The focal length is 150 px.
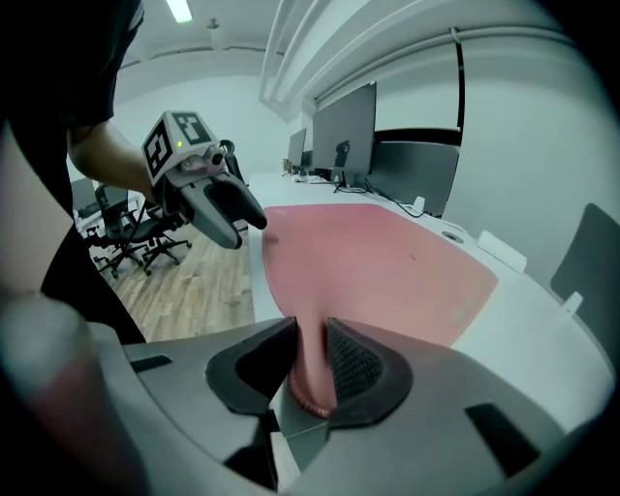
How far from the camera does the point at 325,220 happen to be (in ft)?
1.099

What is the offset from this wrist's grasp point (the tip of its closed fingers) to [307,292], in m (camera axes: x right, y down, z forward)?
(0.002, -0.005, 0.044)

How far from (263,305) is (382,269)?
0.476ft

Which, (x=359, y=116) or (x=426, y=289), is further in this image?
(x=359, y=116)

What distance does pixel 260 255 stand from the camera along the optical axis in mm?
214

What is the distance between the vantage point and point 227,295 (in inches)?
40.30

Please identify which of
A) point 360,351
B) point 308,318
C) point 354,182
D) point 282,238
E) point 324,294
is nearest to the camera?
point 360,351

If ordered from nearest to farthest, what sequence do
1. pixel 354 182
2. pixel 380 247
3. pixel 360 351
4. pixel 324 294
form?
pixel 360 351 → pixel 324 294 → pixel 380 247 → pixel 354 182

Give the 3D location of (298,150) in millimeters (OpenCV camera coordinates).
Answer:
(-131, -962, 1312)

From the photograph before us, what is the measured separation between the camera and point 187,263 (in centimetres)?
129.6

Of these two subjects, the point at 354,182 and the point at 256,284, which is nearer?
the point at 256,284

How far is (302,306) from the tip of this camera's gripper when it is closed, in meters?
0.028

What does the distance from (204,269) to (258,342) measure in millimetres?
1583

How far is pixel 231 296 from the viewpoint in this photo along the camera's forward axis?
3.351ft

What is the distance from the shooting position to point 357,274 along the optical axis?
0.166 m

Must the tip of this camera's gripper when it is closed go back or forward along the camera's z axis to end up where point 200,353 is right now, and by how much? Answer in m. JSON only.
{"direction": "back", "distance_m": 0.060}

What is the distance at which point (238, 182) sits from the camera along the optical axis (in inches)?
8.31

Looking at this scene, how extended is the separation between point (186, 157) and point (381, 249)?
0.295 meters

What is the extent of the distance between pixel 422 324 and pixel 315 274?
0.131 meters

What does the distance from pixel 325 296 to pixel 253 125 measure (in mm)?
2899

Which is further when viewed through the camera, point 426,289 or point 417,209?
point 417,209

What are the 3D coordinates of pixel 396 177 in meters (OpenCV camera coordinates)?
(0.361, -0.293, 0.540)

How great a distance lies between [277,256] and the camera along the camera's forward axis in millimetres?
208

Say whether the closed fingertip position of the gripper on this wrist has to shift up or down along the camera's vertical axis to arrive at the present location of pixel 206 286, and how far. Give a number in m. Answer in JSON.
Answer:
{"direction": "down", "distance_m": 0.291}

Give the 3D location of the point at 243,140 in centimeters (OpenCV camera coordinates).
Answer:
(-113.2, -175.1, 198.7)

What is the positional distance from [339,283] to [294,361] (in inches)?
3.46

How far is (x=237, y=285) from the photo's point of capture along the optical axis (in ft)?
3.723
